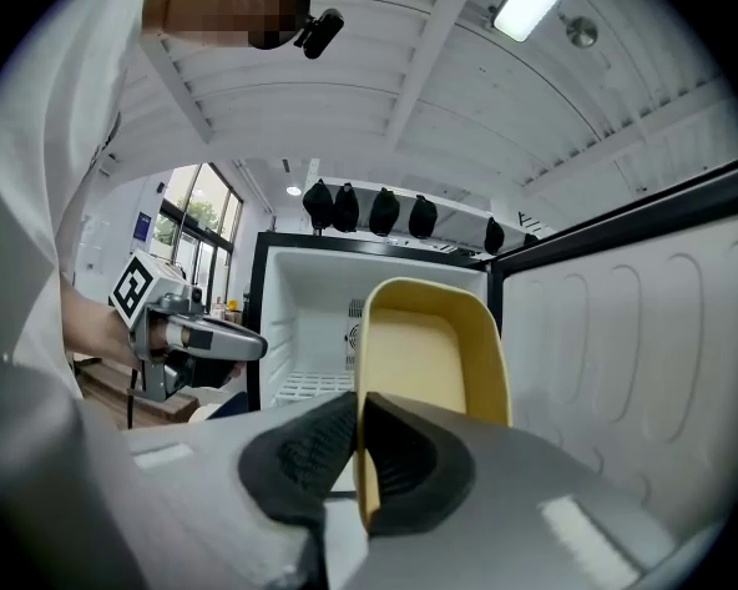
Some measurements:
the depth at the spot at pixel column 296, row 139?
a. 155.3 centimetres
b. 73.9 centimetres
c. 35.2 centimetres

a

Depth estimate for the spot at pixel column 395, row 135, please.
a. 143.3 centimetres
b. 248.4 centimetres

a

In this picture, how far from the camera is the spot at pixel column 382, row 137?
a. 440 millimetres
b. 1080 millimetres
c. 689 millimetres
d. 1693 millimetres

d

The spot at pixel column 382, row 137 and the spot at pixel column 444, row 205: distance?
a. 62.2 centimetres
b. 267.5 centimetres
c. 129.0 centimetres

c

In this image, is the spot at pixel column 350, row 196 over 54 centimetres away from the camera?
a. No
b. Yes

b

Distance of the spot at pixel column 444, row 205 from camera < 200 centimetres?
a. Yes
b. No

a

